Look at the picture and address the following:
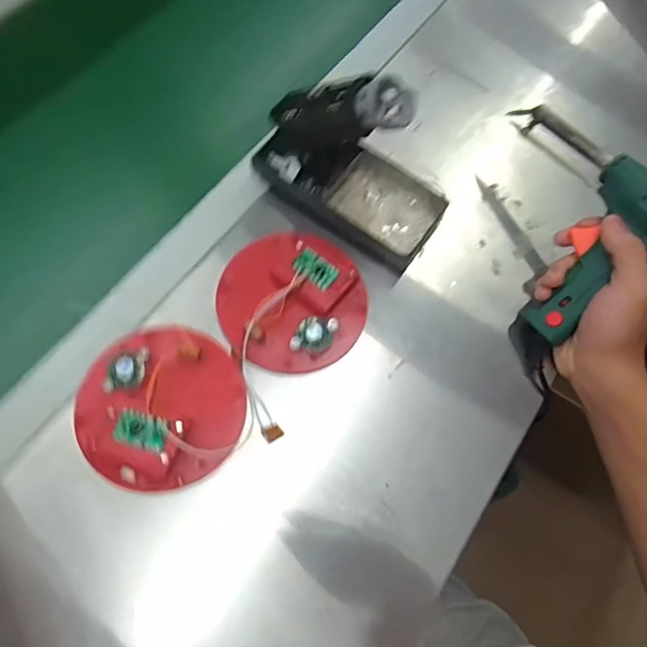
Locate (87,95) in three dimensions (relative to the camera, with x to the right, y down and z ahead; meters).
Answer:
(-0.259, -0.250, 0.561)

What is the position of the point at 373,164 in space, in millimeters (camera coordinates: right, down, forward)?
(46, -148, 476)

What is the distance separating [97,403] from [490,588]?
91.5 centimetres

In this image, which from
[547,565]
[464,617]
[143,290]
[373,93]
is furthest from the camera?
[547,565]

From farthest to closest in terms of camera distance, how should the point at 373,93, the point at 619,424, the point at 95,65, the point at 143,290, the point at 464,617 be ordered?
the point at 95,65 → the point at 464,617 → the point at 143,290 → the point at 619,424 → the point at 373,93

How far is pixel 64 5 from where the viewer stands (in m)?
0.541

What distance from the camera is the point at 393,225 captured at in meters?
0.452

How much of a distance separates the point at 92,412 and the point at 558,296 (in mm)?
370

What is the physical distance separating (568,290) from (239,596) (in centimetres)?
53.2

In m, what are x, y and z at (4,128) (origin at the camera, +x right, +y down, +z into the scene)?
(-0.326, -0.199, 0.521)

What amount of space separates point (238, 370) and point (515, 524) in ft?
2.741

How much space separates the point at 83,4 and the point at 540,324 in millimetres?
567

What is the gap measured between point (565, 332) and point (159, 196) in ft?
1.499

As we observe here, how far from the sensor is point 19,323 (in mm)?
505

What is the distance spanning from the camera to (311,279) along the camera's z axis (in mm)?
414

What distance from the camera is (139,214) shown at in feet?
1.939

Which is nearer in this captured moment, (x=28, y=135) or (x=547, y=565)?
(x=28, y=135)

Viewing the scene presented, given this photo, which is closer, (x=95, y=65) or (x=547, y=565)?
(x=95, y=65)

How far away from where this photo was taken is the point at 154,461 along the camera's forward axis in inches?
13.88

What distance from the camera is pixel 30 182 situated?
53.2 cm

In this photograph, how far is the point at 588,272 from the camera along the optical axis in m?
0.399

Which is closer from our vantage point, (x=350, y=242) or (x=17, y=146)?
(x=350, y=242)

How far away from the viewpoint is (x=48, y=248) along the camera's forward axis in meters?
0.538
